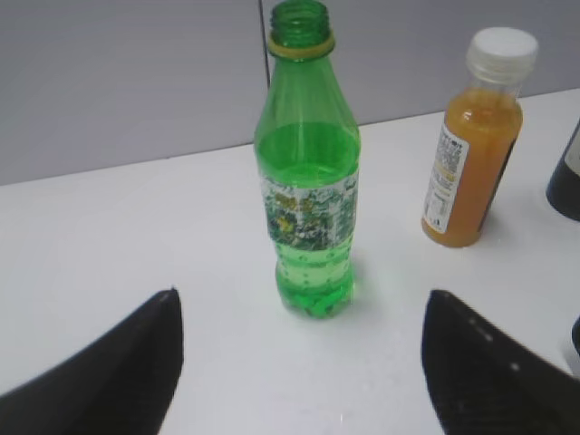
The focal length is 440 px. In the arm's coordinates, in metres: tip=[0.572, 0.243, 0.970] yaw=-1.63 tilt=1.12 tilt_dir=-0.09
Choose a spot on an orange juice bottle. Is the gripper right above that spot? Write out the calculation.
Orange juice bottle: at (482, 124)
Where the gripper would land: below the image
Gap right in the image ~ 0.124 m
Gap up in the image ~ 0.179 m
Image right, in the arm's axes = (cos(yaw), sin(yaw)) = (cos(-1.63), sin(-1.63)) = (-0.059, -0.998)
Image up, in the arm's axes = (-sin(yaw), cos(yaw)) = (0.998, -0.059)
Move = gap right * image right + gap up * image up = 0.124 * (-0.059, -0.998) + 0.179 * (0.998, -0.059) = (0.171, -0.134) m
Target = tip + move = (0.572, 0.243) + (0.171, -0.134) = (0.743, 0.109) m
Length of the move = sqrt(0.171**2 + (-0.134)**2) = 0.217 m
Lined up (within 0.02 m)? 0.217 >= 0.02, so no
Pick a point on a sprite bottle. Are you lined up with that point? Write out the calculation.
Sprite bottle: at (306, 140)
Where the gripper would land: below the image
Gap right in the image ~ 0.007 m
Gap up in the image ~ 0.123 m
Image right, in the arm's axes = (cos(yaw), sin(yaw)) = (cos(-1.63), sin(-1.63)) = (-0.059, -0.998)
Image up, in the arm's axes = (-sin(yaw), cos(yaw)) = (0.998, -0.059)
Move = gap right * image right + gap up * image up = 0.007 * (-0.059, -0.998) + 0.123 * (0.998, -0.059) = (0.122, -0.014) m
Target = tip + move = (0.572, 0.243) + (0.122, -0.014) = (0.694, 0.229) m
Length of the move = sqrt(0.122**2 + (-0.014)**2) = 0.123 m
Lined up (within 0.02 m)? 0.123 >= 0.02, so no
